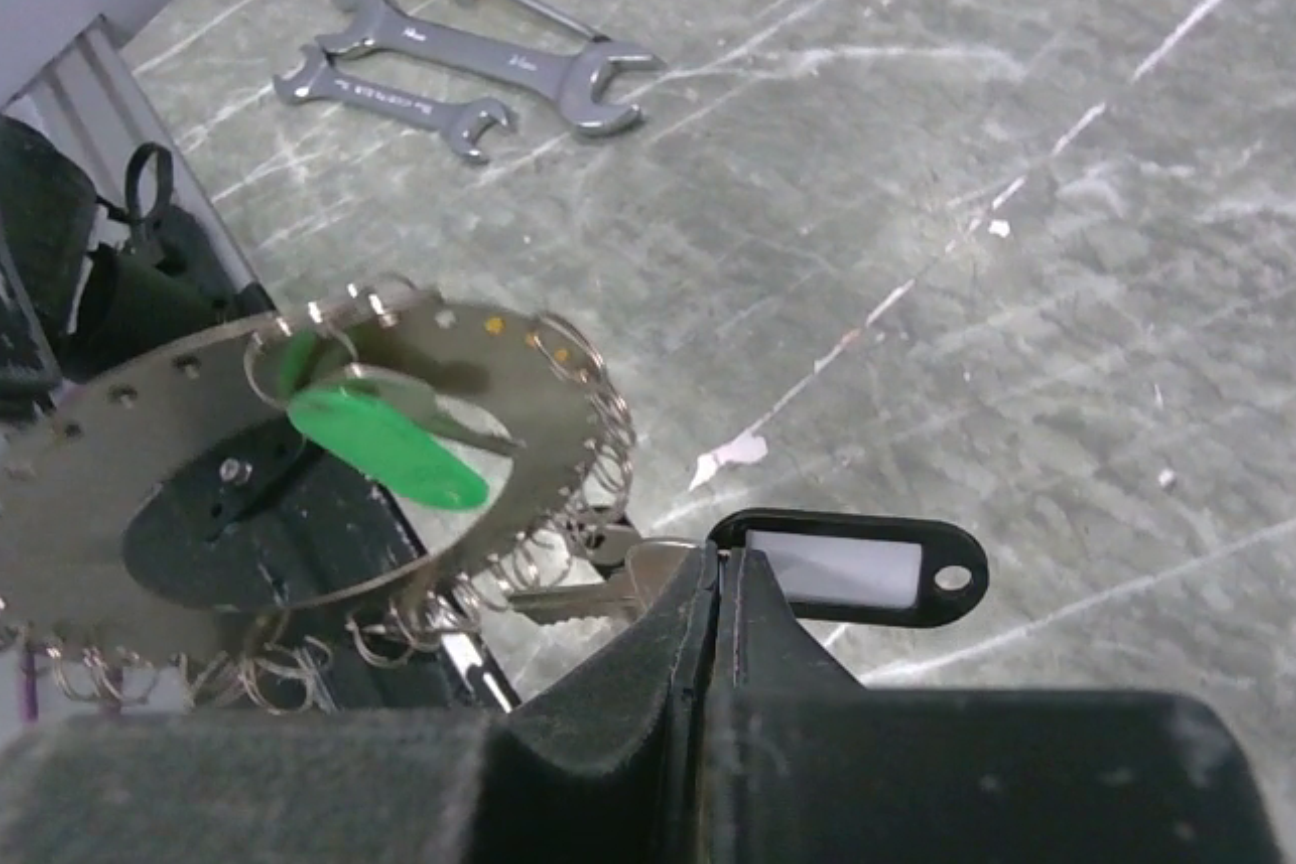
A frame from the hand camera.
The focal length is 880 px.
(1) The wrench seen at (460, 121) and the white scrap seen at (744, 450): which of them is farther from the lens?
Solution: The wrench is farther.
